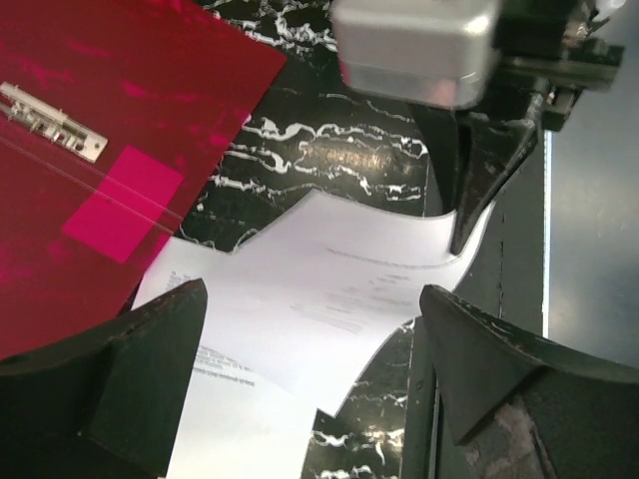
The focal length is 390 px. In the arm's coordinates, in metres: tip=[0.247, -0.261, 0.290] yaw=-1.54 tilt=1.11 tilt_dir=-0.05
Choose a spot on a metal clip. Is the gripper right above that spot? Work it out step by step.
Metal clip: pixel (45, 120)
Going straight down, the gripper lands at: (274, 321)
Offset right in the picture ≈ -0.250 m
Offset up in the picture ≈ 0.202 m
Picture right, in the arm's axes = (cos(yaw), sin(yaw)) = (cos(-1.54), sin(-1.54)) = (0.031, -1.000)
Picture up, in the arm's axes = (-sin(yaw), cos(yaw)) = (1.000, 0.031)
Move = offset right · picture right + offset up · picture up = -0.250 · (0.031, -1.000) + 0.202 · (1.000, 0.031) = (0.194, 0.256) m
Goal = tip + move = (0.247, -0.261) + (0.194, 0.256) = (0.441, -0.005) m
Length of the move = √(0.194² + 0.256²) = 0.321 m
Lined up (within 0.02 m)? 0.321 ≥ 0.02, so no
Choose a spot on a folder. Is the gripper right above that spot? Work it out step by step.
Folder: pixel (127, 95)
Going straight down, the gripper lands at: (274, 321)
Offset right in the picture ≈ -0.175 m
Offset up in the picture ≈ 0.242 m
Picture right, in the arm's axes = (cos(yaw), sin(yaw)) = (cos(-1.54), sin(-1.54)) = (0.031, -1.000)
Picture up, in the arm's axes = (-sin(yaw), cos(yaw)) = (1.000, 0.031)
Move = offset right · picture right + offset up · picture up = -0.175 · (0.031, -1.000) + 0.242 · (1.000, 0.031) = (0.237, 0.183) m
Goal = tip + move = (0.247, -0.261) + (0.237, 0.183) = (0.484, -0.078) m
Length of the move = √(0.237² + 0.183²) = 0.299 m
Lined up (within 0.02 m)? 0.299 ≥ 0.02, so no
